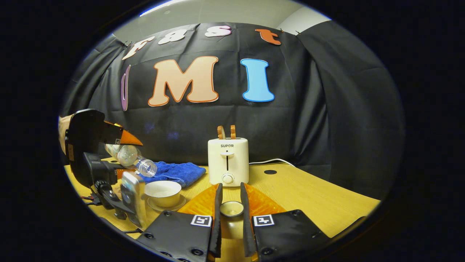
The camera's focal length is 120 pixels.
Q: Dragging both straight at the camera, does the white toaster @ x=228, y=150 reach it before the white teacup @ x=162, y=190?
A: no
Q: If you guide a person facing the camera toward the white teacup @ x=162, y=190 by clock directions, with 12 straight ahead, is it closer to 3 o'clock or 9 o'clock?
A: 3 o'clock
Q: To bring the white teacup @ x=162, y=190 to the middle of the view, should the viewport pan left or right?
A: left
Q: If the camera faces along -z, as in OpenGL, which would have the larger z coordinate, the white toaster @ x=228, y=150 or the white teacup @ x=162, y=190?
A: the white teacup
